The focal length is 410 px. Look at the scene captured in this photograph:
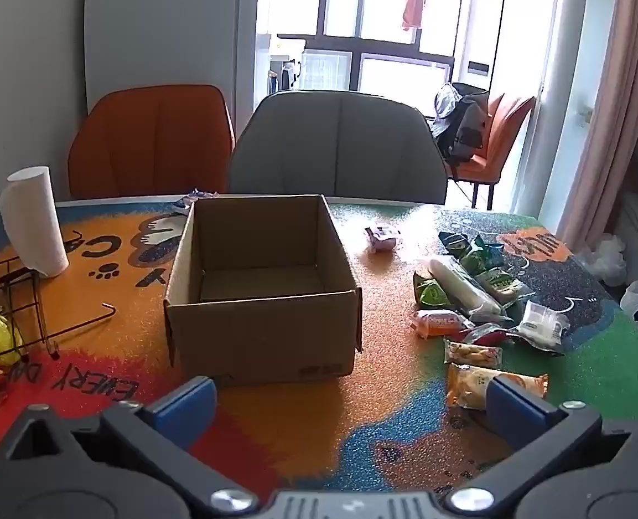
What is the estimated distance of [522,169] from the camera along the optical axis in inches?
77.04

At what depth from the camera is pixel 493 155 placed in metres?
1.915

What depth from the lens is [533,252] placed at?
60.4cm

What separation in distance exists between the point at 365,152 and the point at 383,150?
3.9cm

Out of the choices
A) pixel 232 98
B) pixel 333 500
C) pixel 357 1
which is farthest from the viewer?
pixel 357 1

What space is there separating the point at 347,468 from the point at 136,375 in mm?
211

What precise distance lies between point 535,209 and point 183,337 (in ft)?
6.819

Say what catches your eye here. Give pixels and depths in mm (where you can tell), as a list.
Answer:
- small pink-and-white packet (382, 238): 558 mm
- open cardboard box (263, 293)
- table (302, 410): 333 mm
- paper towel roll (34, 221): 424 mm
- orange-and-cream bread packet (468, 385): 333 mm

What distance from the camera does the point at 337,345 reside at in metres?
0.332

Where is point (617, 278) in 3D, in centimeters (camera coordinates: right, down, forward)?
(145.3, 7.2, 163.2)

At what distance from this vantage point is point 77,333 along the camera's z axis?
15.27 inches

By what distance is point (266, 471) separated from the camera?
0.278 meters

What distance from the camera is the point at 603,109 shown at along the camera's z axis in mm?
1502

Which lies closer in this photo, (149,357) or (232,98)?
(149,357)

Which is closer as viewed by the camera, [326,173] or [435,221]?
[435,221]

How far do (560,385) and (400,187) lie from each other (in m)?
0.583

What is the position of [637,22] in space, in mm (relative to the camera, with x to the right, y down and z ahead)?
(1408, -1120, 1214)

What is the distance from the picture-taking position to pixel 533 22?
1737 millimetres
